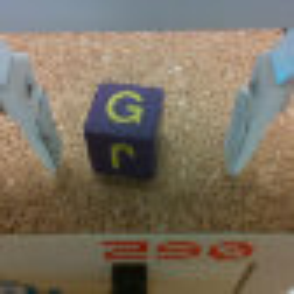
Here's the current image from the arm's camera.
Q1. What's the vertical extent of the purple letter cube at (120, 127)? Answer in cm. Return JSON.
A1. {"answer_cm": 3.6}

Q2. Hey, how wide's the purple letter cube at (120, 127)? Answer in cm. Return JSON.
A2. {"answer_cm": 3.4}

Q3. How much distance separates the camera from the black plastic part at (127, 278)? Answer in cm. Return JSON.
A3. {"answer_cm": 22.1}

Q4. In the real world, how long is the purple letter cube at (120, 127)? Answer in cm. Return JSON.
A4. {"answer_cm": 4.8}

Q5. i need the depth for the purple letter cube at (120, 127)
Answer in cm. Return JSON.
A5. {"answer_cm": 17.8}

